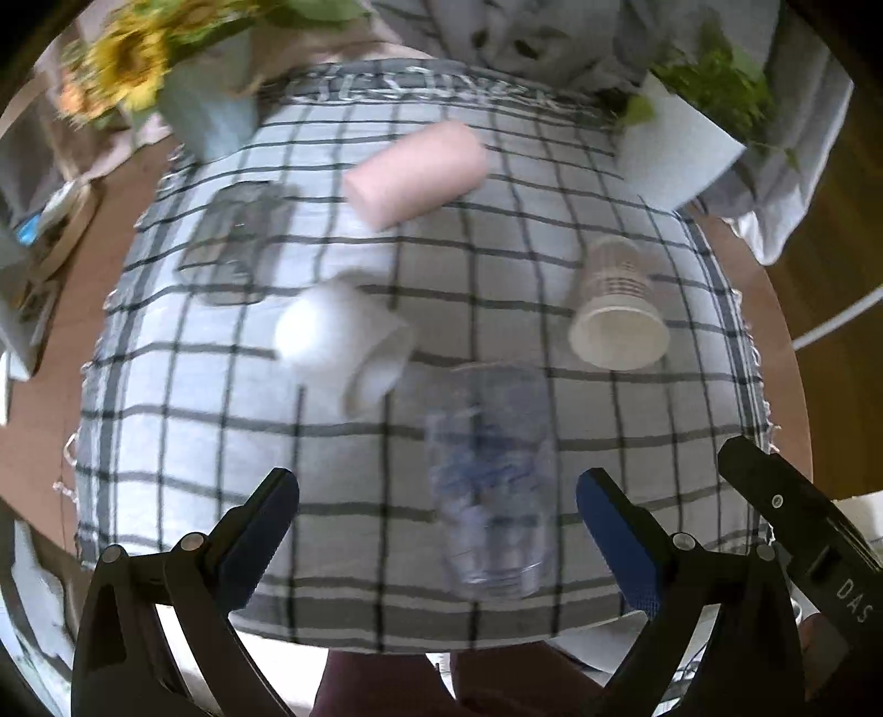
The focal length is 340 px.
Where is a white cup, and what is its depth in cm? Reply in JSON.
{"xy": [347, 349], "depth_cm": 16.3}
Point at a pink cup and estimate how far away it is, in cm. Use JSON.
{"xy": [440, 162], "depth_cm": 22.5}
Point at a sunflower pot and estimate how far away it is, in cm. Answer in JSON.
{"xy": [209, 130], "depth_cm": 24.2}
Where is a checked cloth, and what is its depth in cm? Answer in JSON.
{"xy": [191, 409], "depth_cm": 20.5}
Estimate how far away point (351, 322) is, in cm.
16.8
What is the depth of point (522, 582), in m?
0.144
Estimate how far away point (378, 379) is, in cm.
19.9
